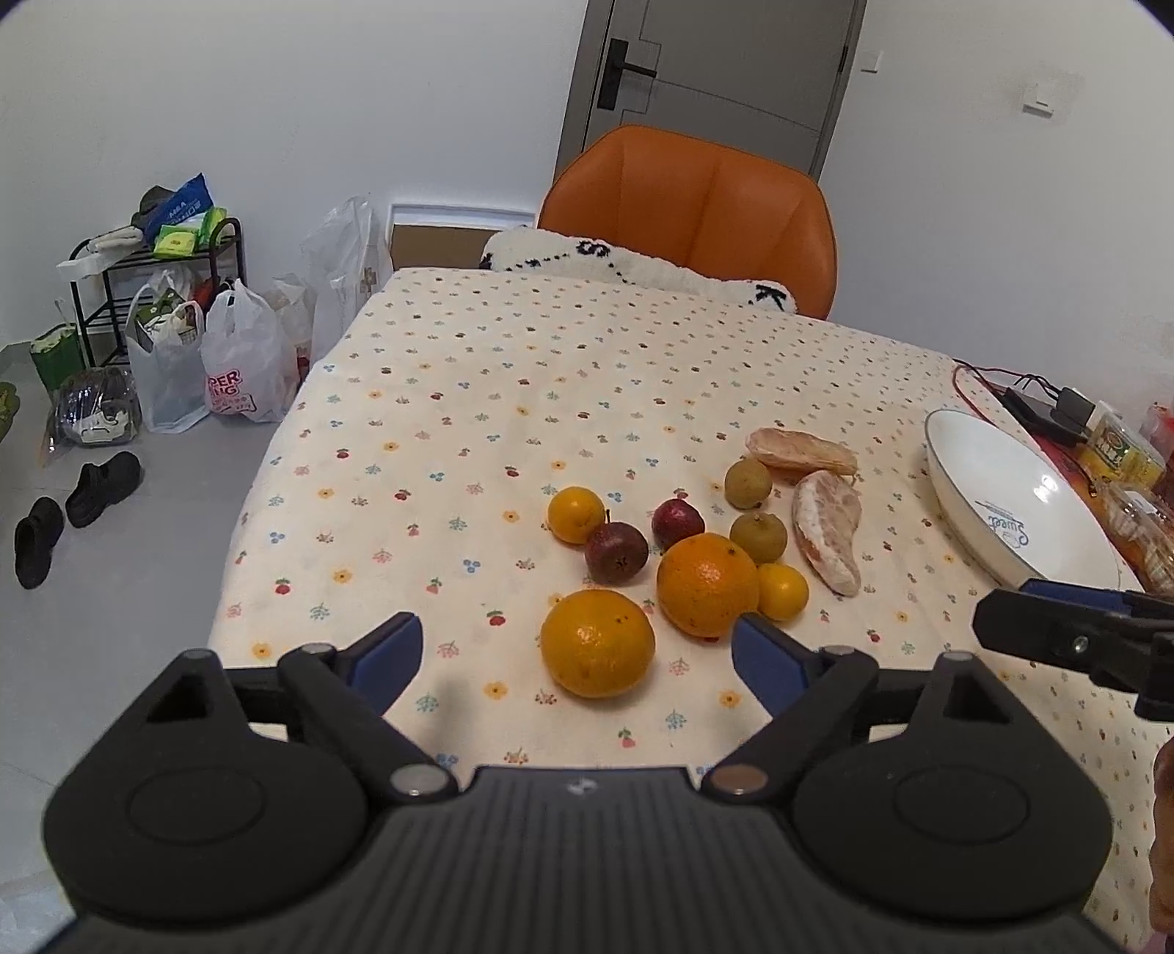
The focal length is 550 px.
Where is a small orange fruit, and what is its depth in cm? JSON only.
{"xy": [706, 581], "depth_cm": 20.4}
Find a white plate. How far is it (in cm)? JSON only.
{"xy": [1009, 505], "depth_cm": 34.2}
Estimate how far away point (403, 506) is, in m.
0.242
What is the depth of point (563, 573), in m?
0.231
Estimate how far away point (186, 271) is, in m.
1.237
